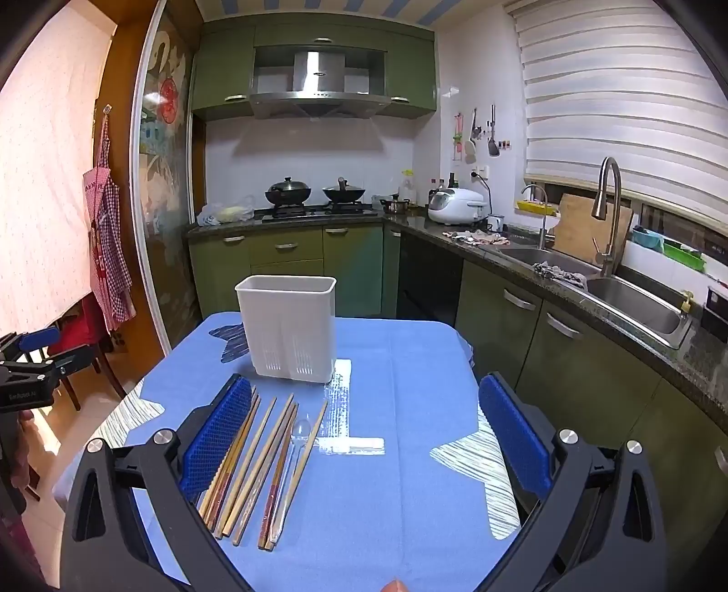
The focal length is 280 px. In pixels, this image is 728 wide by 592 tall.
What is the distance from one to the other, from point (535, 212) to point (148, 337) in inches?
81.11

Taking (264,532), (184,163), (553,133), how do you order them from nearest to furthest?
(264,532) → (553,133) → (184,163)

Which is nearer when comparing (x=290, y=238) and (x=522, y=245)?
(x=522, y=245)

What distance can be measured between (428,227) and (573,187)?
0.822 m

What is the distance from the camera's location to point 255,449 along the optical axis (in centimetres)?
30.2

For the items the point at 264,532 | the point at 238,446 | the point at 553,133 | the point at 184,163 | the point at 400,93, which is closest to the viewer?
the point at 264,532

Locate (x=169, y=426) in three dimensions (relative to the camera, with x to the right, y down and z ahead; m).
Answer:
(-0.282, 0.186, 0.310)

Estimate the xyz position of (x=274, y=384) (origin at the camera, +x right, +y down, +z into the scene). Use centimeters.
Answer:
(-14.2, 13.6, 42.7)

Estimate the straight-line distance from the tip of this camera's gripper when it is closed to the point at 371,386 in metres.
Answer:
0.316

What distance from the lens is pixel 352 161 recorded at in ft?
6.832

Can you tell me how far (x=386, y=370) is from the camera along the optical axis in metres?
0.465

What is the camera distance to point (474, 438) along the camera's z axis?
0.319 m

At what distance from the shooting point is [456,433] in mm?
332

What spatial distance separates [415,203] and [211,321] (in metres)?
1.991

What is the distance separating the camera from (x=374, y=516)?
22.7 cm

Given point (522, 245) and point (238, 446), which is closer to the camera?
point (238, 446)

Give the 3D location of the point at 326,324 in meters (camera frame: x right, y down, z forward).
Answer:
(-0.049, 0.034, 0.389)

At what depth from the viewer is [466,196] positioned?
142.2cm

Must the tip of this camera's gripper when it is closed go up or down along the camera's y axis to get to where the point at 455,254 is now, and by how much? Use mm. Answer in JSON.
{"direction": "up", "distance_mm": 215}

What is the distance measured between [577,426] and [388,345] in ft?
1.845

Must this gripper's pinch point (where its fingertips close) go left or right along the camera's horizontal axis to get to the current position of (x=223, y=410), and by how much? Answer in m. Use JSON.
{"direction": "left", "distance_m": 0.048}

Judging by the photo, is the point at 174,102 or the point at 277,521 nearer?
the point at 277,521

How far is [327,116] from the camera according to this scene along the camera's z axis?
72.54 inches

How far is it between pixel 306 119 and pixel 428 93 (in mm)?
960

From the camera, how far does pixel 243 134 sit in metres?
1.761

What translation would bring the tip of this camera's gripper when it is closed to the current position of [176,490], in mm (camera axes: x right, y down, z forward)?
(-44, 8, -86)

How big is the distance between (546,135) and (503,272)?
0.982 m
